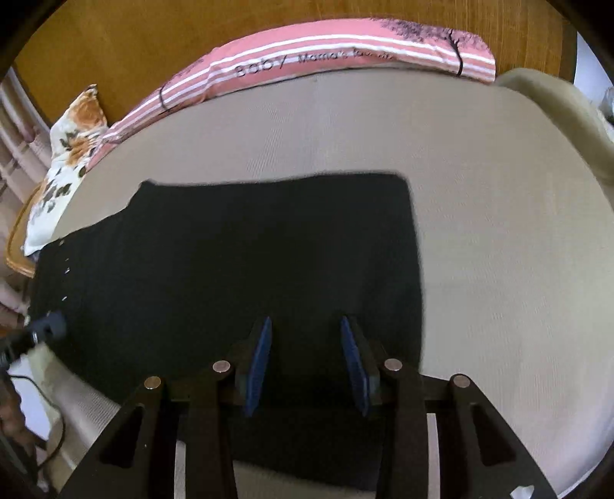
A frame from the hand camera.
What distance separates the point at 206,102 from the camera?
Roughly 36.7 cm.
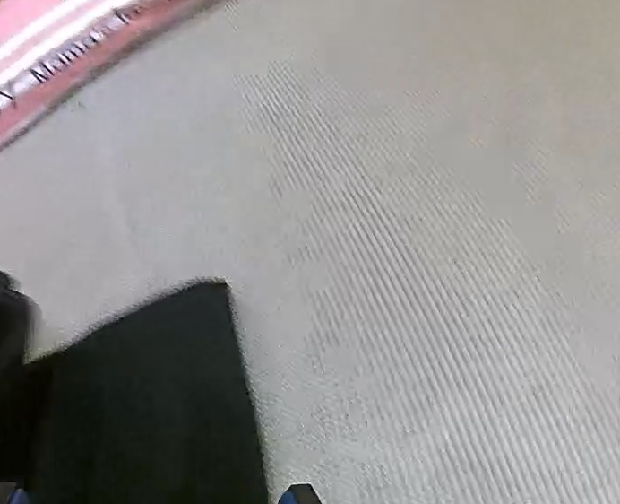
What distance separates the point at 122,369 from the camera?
Roughly 24.9 cm.
